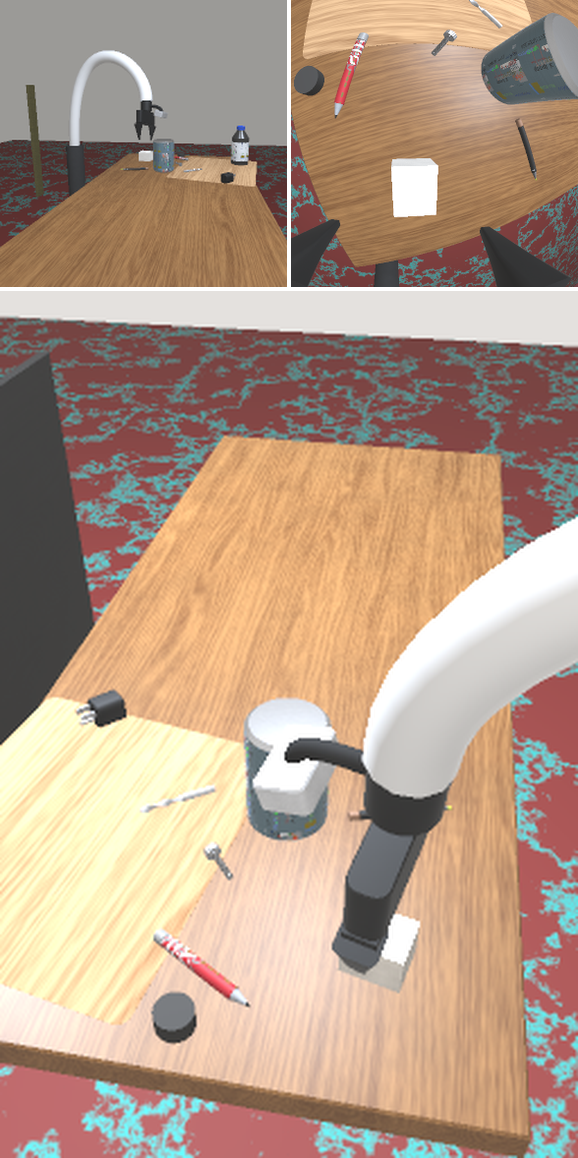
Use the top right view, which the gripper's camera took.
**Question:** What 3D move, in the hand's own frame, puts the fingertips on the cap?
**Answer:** To get to the cap: 10.5 cm to the left, 11.7 cm up and 5.4 cm forward.

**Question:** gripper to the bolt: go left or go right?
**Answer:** Confirmed: right.

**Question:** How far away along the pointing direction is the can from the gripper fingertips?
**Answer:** About 1.2 cm along the axis.

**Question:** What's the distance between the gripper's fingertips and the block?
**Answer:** 5.0 cm in a straight line.

